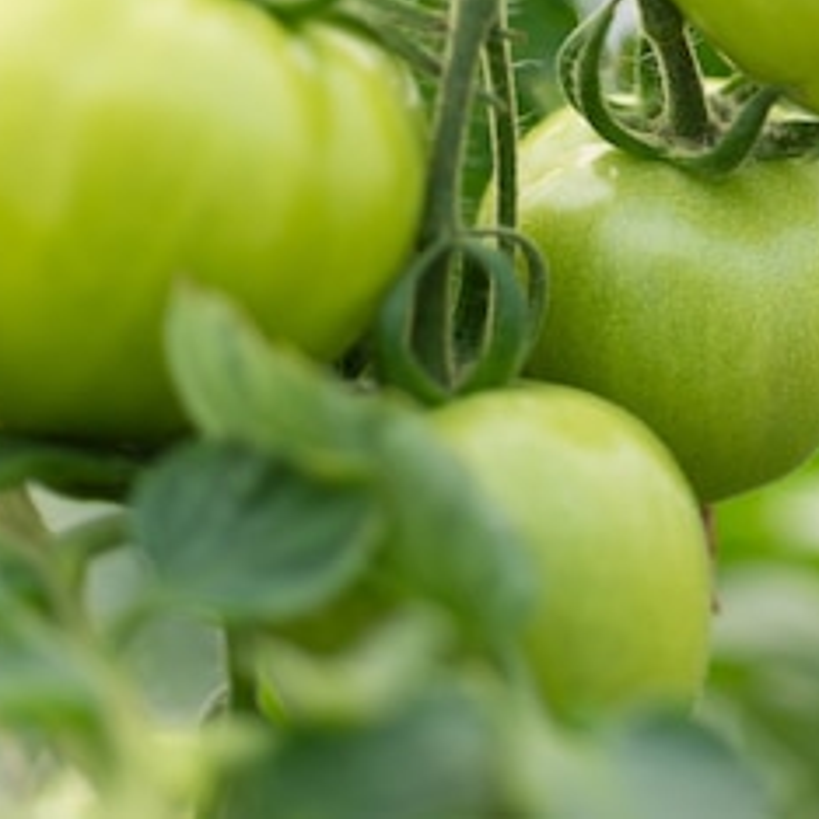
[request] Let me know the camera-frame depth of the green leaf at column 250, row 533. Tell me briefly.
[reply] Looks like 473mm.
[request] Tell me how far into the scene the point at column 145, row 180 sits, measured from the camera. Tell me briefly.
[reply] Close to 493mm.
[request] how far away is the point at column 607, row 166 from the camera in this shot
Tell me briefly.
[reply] 576mm.
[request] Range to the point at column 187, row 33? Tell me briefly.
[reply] Roughly 496mm from the viewpoint.
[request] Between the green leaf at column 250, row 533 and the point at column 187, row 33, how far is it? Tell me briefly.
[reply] Roughly 65mm.
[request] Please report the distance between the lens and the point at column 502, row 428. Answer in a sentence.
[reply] Its depth is about 508mm.
